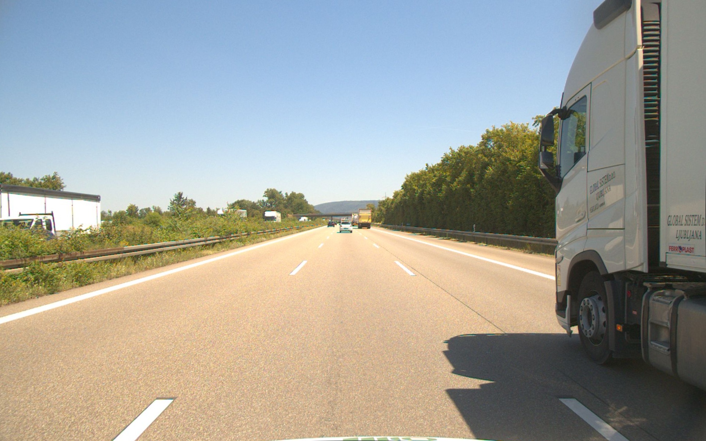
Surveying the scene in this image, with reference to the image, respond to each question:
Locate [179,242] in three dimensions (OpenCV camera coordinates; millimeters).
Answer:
(-7050, 956, 23370)

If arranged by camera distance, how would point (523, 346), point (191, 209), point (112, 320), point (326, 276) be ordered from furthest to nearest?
1. point (191, 209)
2. point (326, 276)
3. point (112, 320)
4. point (523, 346)

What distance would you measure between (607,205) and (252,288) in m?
9.03

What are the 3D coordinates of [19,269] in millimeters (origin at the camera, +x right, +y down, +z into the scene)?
(-6906, 1013, 12082)

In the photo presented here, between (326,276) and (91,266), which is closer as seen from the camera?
(91,266)

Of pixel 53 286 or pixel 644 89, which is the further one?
pixel 53 286

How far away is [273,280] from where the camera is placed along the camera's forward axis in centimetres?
1516

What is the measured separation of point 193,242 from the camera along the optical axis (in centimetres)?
2587

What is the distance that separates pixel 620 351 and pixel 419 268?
1345 cm

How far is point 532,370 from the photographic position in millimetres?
6125

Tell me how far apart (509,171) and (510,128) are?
162 inches

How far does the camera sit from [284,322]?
8.92m

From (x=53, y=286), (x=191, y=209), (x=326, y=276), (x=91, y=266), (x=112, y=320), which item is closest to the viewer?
(x=112, y=320)

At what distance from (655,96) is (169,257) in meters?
18.0

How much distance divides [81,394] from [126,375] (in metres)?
0.65

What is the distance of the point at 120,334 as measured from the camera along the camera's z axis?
7.97 metres

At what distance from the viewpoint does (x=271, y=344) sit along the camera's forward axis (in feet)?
24.1

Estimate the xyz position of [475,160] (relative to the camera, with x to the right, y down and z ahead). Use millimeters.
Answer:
(11428, -5237, 58033)

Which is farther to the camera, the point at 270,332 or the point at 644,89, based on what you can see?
the point at 270,332

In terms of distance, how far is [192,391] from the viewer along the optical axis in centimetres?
532

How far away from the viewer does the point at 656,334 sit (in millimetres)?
5223

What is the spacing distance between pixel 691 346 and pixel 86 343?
21.7ft

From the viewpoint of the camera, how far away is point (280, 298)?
11748 millimetres
